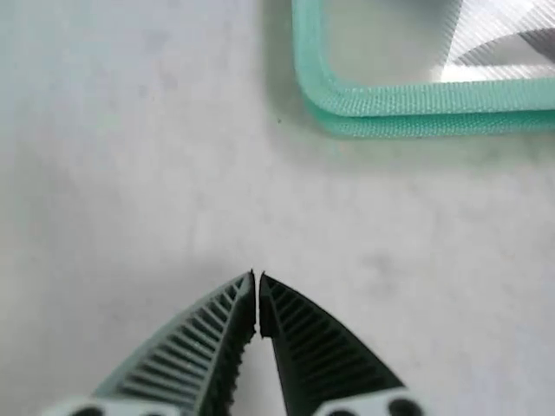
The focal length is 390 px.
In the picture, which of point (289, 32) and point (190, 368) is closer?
point (190, 368)

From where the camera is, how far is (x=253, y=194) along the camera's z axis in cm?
19.1

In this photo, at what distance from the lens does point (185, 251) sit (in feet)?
0.620

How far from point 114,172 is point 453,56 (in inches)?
6.89

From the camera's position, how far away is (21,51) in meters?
0.223

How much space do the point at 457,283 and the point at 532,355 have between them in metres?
0.040

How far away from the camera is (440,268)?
175mm

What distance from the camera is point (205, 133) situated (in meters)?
0.200

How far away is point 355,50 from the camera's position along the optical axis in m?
0.192

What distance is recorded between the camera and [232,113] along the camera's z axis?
0.657ft

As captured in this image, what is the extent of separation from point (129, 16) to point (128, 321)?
164 millimetres

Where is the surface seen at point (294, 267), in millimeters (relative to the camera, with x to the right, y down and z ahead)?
(7, 28, 183)

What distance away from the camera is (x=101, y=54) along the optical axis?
0.216 meters

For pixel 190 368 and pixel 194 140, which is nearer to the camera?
pixel 190 368

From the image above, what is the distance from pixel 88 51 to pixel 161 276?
0.433 ft

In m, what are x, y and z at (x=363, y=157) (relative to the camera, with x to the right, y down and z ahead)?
(0.041, -0.024, 0.189)

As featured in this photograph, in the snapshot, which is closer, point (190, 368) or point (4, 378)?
point (190, 368)

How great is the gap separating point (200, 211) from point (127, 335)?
6.8 centimetres

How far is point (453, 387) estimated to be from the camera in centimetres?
16.4

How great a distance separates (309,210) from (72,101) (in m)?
0.141

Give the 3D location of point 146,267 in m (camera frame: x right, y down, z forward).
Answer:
(-0.064, 0.029, 0.191)
